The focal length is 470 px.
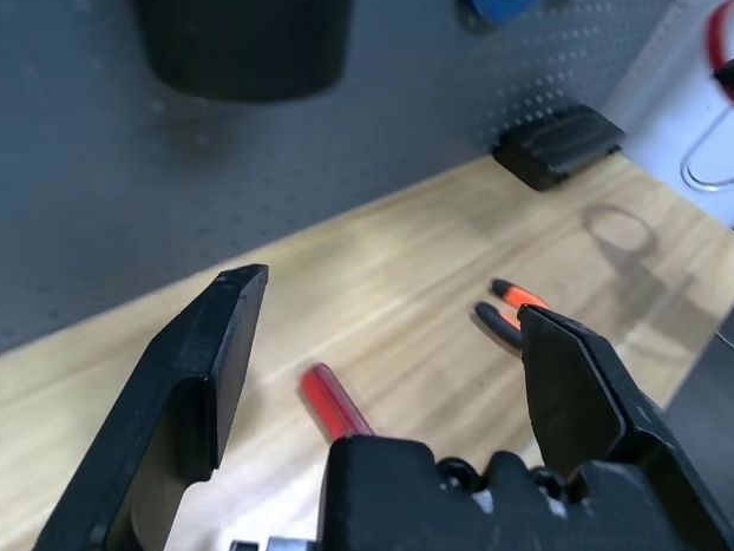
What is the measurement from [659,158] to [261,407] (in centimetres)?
90.1

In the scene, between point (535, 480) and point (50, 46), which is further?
point (50, 46)

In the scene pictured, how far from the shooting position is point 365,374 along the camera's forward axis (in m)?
0.316

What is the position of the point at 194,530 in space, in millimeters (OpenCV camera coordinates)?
(-90, 133, 239)

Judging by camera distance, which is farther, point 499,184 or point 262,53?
point 499,184

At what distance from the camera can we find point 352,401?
0.960 ft

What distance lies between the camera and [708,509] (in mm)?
69

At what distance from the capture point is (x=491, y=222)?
1.475 ft

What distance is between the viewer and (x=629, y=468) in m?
0.069

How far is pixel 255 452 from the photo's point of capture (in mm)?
271

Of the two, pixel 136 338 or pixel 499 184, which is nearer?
pixel 136 338

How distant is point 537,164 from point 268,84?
428mm

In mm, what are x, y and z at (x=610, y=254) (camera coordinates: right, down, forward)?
(232, -20, 442)

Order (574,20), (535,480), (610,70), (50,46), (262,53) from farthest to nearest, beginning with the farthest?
(610,70)
(574,20)
(50,46)
(262,53)
(535,480)

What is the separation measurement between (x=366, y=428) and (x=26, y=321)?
0.194 metres

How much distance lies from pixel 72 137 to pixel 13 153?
0.023 meters

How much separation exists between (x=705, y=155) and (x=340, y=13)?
3.099 feet

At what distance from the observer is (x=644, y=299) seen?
1.331 feet

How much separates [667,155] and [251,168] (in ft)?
2.847

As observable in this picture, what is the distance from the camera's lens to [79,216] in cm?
22.7

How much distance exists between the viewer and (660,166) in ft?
2.885

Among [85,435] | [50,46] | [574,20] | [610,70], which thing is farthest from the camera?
[610,70]

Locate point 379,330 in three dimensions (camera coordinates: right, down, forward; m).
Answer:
(0.009, 0.041, 0.343)
